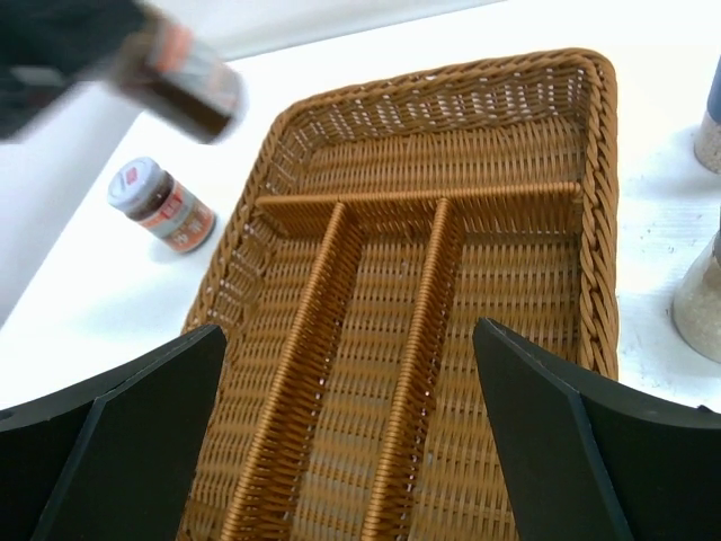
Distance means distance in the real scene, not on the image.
The distance separating pixel (127, 378) and pixel (9, 265) is roughly 28 inches.
Judging by eye, pixel (145, 286) is 19 inches from the camera.
Pixel (51, 458) lies at roughly 3 inches from the camera.
The estimated depth of pixel (127, 378) from the camera is 4 inches.
The nearer to the camera, of pixel (393, 147) and pixel (169, 139), is pixel (393, 147).
Measured from the camera, pixel (9, 265) is 25 inches away.
Pixel (319, 32) is at a depth of 25 inches.
Straight-line distance, pixel (51, 458) to pixel (319, 32): 26 inches.
